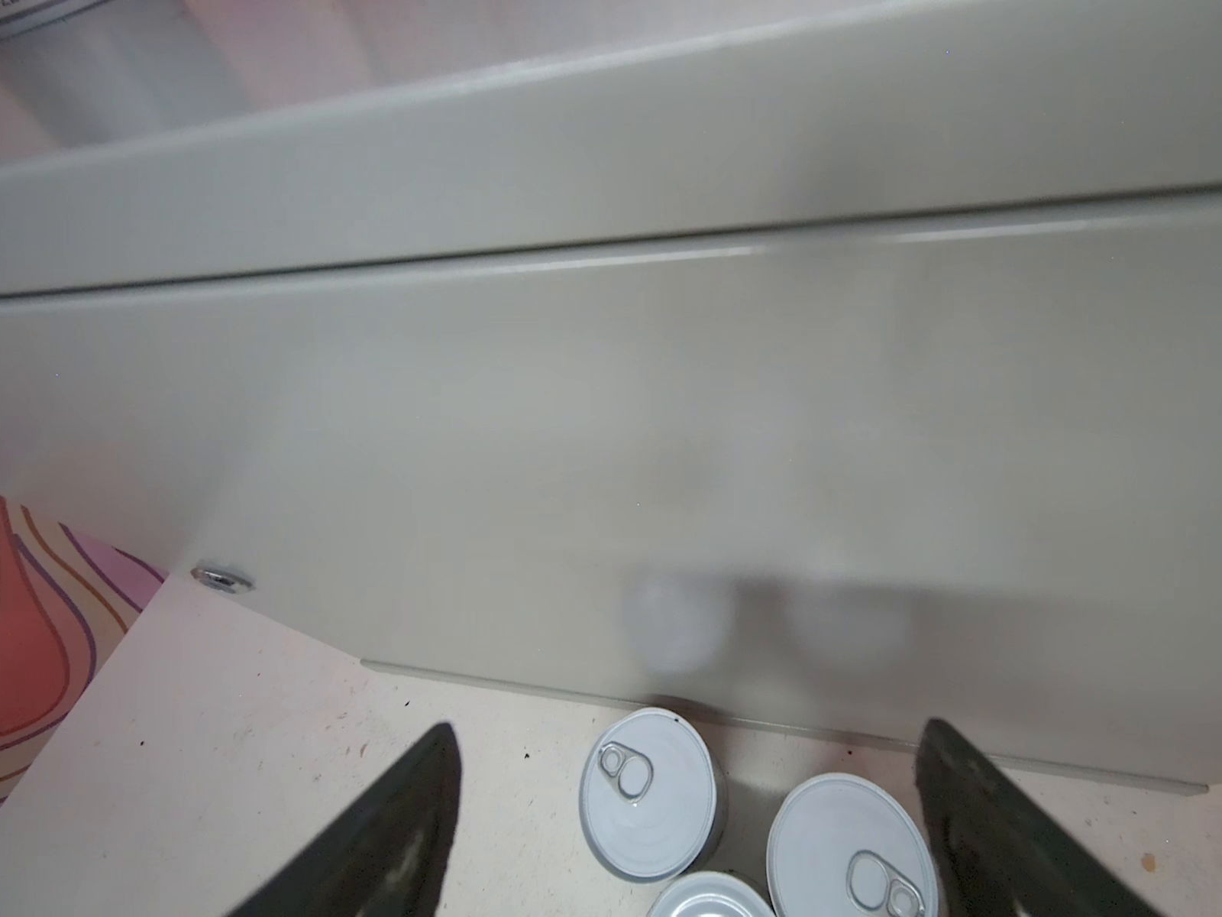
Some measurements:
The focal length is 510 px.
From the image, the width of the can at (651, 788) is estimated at 7.7 cm.
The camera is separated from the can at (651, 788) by 27.4 cm.
